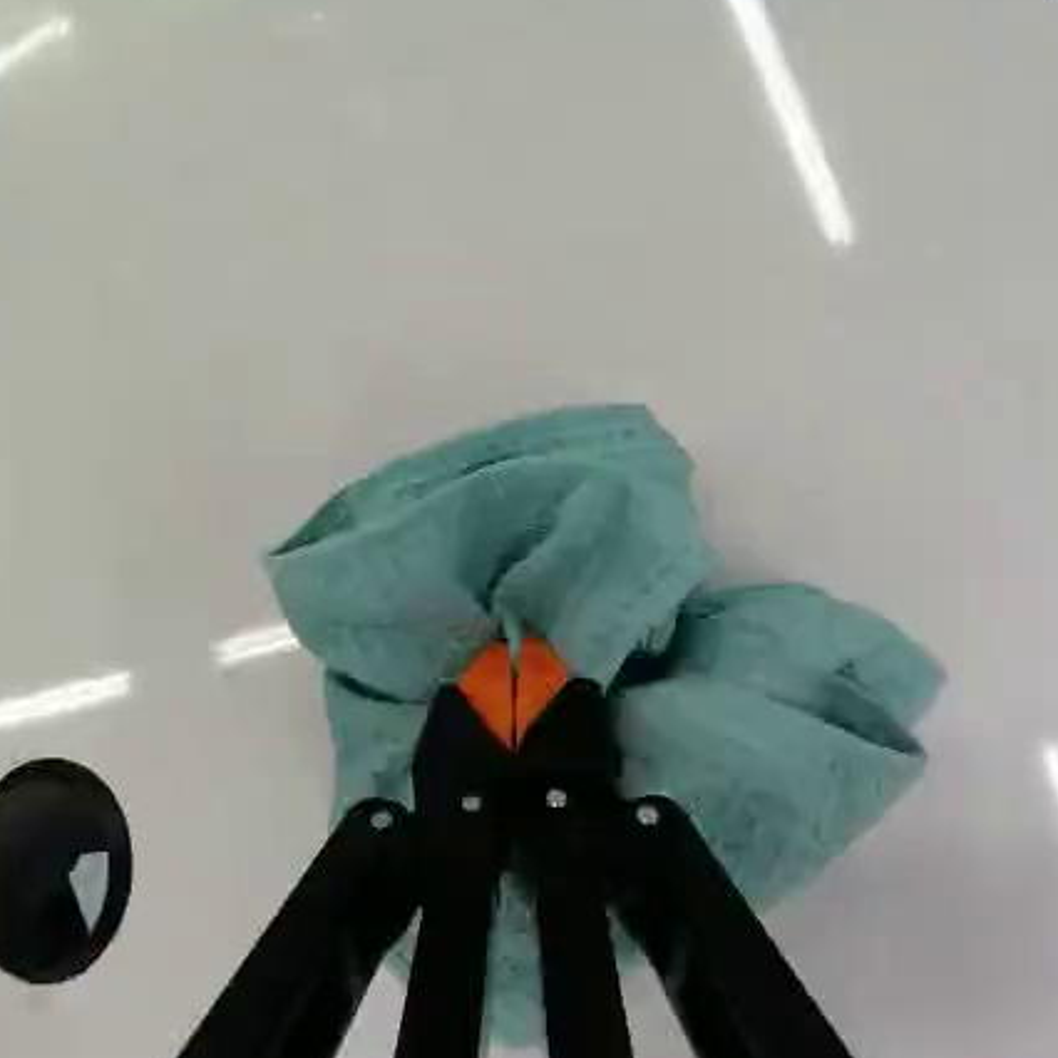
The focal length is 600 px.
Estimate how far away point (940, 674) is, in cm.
18.5
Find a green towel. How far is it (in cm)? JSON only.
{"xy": [550, 527], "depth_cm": 17.3}
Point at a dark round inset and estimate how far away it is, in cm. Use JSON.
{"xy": [45, 870], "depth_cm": 23.7}
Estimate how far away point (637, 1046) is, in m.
0.187
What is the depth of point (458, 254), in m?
0.249
